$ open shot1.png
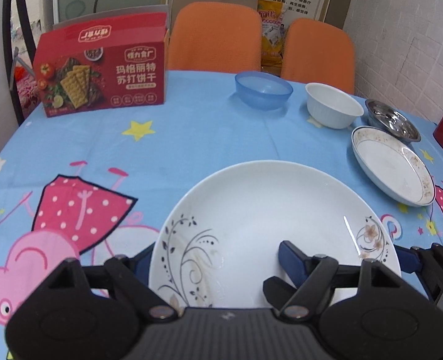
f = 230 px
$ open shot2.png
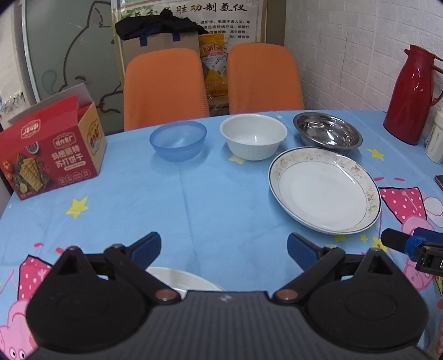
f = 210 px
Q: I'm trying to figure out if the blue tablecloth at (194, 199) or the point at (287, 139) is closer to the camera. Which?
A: the blue tablecloth at (194, 199)
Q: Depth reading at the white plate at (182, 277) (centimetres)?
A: 17.1 centimeters
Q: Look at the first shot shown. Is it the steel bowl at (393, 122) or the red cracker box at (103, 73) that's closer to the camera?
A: the red cracker box
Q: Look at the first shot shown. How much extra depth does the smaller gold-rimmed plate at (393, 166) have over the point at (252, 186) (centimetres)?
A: 14.6 centimeters
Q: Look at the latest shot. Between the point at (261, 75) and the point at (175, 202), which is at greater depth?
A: the point at (261, 75)
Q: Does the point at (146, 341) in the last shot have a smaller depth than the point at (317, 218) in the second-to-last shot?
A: yes
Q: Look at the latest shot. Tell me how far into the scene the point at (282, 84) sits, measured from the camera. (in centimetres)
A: 86.9 centimeters
